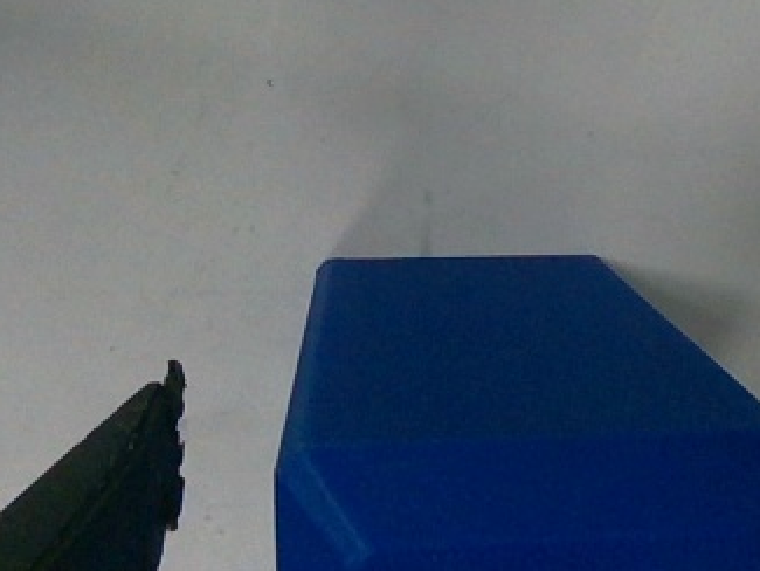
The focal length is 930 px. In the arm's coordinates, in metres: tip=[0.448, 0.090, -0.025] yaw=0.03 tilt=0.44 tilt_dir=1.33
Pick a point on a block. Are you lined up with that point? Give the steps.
Block: at (529, 476)
Going straight down, the gripper lands at: (520, 388)
Error right in the picture ≈ -0.004 m
Error up in the picture ≈ 0.000 m
Picture right, in the arm's axes = (cos(yaw), sin(yaw)) = (cos(0.03), sin(0.03)) = (1.000, 0.030)
Picture up, in the arm's axes = (-sin(yaw), cos(yaw)) = (-0.030, 1.000)
Move = error right × picture right + error up × picture up = -0.004 × (1.000, 0.030) + 0.000 × (-0.030, 1.000) = (-0.004, 0.000) m
New position = tip + move = (0.448, 0.090) + (-0.004, 0.000) = (0.444, 0.090) m
Length of the move = √((-0.004)² + 0.000²) = 0.004 m
Lined up (within 0.02 m)? 0.004 < 0.02, so yes
